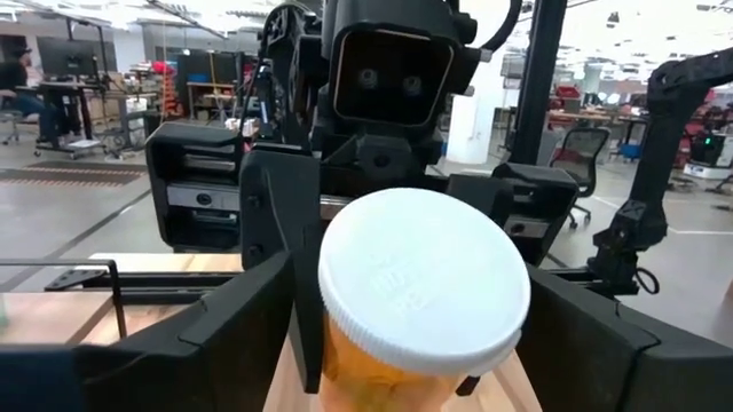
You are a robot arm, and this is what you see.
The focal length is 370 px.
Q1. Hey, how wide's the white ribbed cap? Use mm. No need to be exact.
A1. About 42 mm

